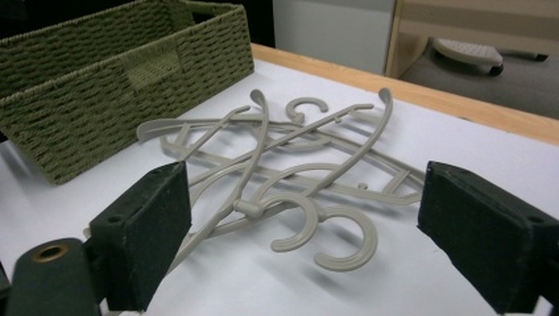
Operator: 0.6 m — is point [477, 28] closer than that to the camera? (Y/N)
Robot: N
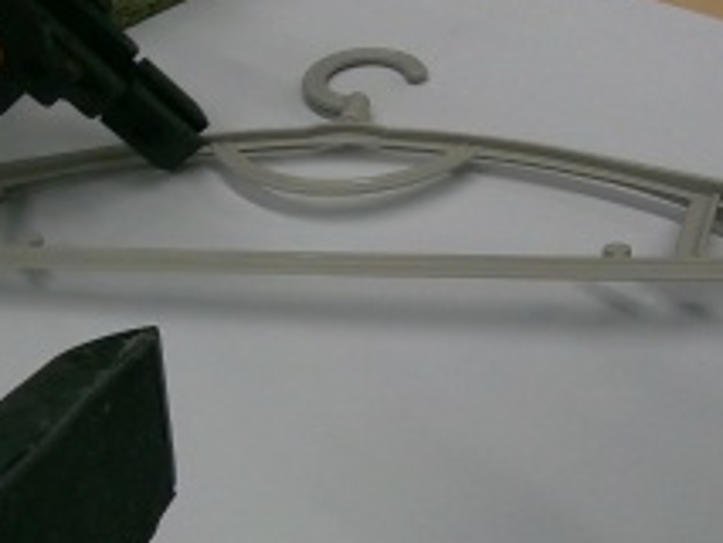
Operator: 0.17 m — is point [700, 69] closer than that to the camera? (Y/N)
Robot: N
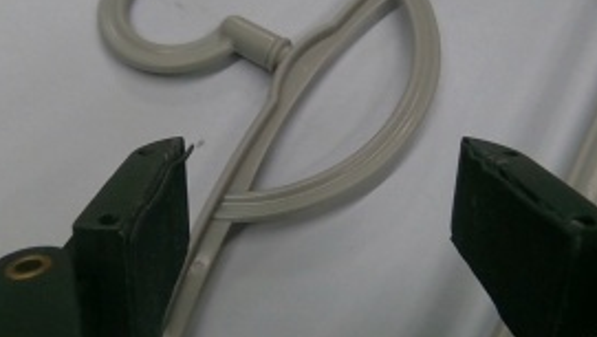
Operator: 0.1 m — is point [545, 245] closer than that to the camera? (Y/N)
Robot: Y
